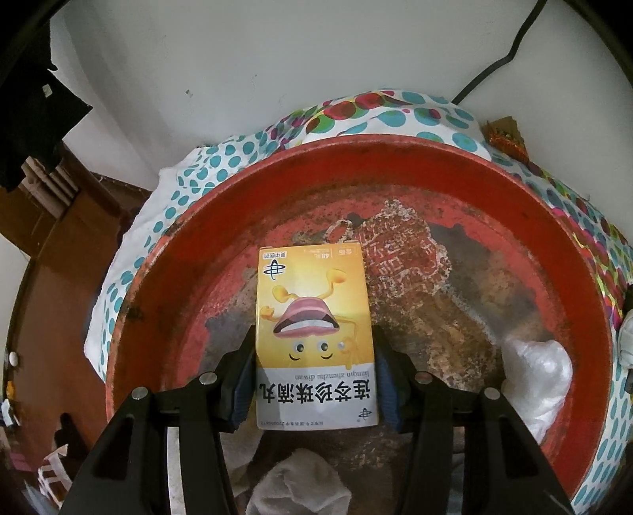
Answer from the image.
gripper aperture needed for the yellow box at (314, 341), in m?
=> Approximately 0.049 meters
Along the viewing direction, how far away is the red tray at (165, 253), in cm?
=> Approximately 11.7 centimeters
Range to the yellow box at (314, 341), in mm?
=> Approximately 98 millimeters
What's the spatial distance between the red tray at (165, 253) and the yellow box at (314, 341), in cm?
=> Approximately 9.3 centimeters
